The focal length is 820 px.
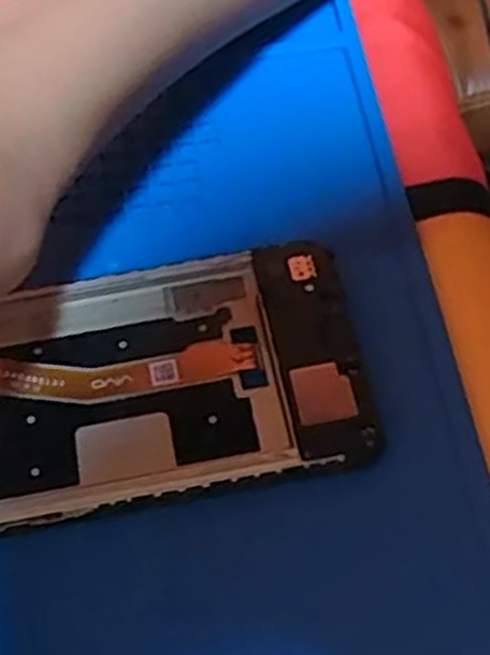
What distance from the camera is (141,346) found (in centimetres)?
22.5

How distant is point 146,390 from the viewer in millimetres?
216

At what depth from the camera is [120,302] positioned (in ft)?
0.768

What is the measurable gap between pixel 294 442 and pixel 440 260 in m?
0.078

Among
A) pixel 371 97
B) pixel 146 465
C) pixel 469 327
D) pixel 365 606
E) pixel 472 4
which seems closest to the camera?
pixel 365 606

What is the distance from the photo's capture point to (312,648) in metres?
0.176

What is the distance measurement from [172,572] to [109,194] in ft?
0.420

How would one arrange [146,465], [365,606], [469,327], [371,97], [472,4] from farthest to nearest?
[472,4], [371,97], [469,327], [146,465], [365,606]

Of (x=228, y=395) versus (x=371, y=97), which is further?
(x=371, y=97)

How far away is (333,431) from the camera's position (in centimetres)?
20.1

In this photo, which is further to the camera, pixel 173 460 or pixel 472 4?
pixel 472 4

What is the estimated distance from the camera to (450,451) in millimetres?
205

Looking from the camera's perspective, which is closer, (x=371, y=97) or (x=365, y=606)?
(x=365, y=606)

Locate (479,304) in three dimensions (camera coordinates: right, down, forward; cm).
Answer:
(6.6, -0.5, 23.9)

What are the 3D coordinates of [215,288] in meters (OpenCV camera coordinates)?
(-0.008, -0.010, 0.236)

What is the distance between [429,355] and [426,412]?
0.017 meters

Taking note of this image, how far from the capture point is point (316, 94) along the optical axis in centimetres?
28.6

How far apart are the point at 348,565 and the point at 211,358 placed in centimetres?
6.6

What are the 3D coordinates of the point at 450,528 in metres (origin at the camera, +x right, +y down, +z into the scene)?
(0.049, 0.048, 0.192)

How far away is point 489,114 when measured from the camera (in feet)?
2.539

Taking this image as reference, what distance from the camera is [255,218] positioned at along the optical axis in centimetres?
25.0

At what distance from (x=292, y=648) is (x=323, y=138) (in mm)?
161

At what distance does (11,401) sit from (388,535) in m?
0.103
